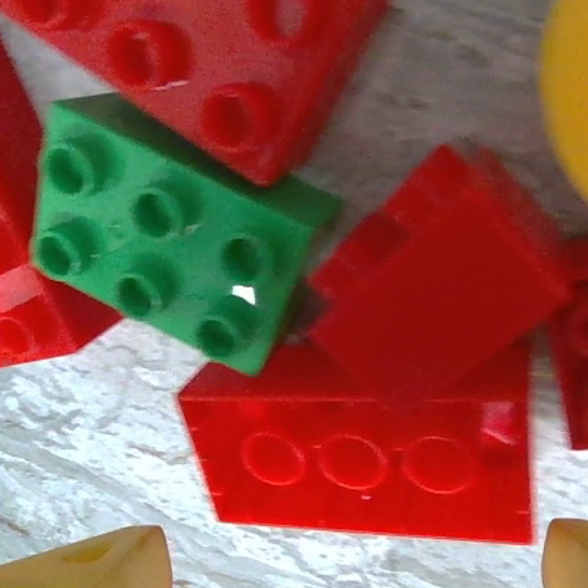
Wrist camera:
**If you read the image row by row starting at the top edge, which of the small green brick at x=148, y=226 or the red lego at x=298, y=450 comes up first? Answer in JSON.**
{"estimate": "the small green brick"}

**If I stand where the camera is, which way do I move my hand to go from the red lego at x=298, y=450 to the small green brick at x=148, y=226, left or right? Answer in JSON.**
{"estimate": "left"}

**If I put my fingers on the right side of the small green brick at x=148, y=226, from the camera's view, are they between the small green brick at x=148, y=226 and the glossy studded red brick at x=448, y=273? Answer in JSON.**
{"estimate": "yes"}

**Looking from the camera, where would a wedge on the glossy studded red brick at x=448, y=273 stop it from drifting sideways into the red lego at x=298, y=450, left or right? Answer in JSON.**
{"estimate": "left"}

